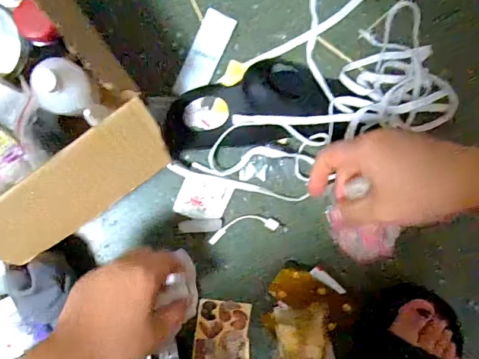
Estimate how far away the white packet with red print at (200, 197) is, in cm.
42.9
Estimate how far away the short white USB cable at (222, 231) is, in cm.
43.8
